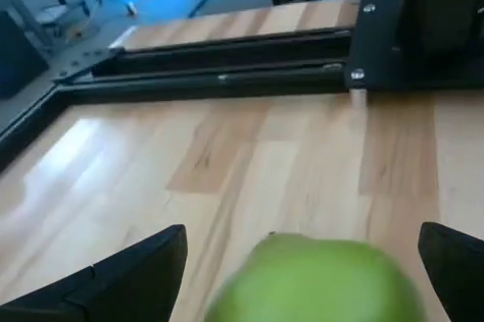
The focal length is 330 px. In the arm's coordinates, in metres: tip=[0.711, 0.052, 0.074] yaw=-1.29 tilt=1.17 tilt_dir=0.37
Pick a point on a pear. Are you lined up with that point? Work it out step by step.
Pear: pixel (316, 300)
Spot straight below the gripper: (305, 247)
Offset right in the picture ≈ 0.002 m
Offset up in the picture ≈ -0.021 m
Picture right, in the arm's axes = (cos(yaw), sin(yaw)) = (cos(-1.29), sin(-1.29)) = (0.277, -0.961)
Picture up, in the arm's axes = (-sin(yaw), cos(yaw)) = (0.961, 0.277)
Move = offset right · picture right + offset up · picture up = 0.002 · (0.277, -0.961) + (-0.021) · (0.961, 0.277) = (-0.020, -0.008) m
Goal = tip + move = (0.711, 0.052) + (-0.020, -0.008) = (0.691, 0.044) m
Distance to move = √((-0.020)² + (-0.008)²) = 0.022 m
Lined up (within 0.02 m)? 0.022 ≥ 0.02, so no
